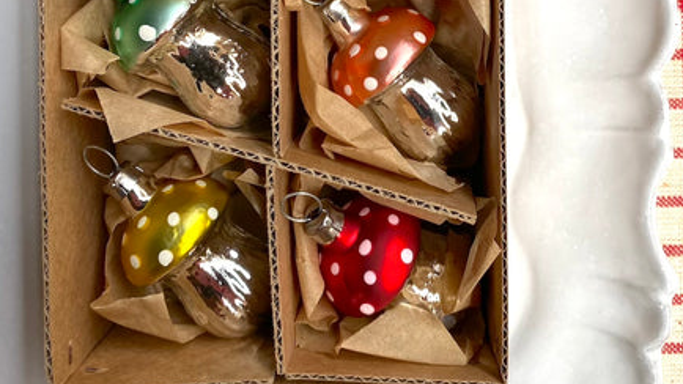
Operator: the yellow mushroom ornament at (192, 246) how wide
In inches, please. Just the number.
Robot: 1.4
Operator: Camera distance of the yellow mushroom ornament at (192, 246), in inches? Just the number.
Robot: 13.9
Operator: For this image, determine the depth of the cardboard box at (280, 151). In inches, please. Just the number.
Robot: 13.6
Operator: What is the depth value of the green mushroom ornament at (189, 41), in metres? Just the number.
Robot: 0.354
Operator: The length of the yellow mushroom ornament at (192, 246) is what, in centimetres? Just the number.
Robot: 6.0
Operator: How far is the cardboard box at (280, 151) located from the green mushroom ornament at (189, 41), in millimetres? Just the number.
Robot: 36
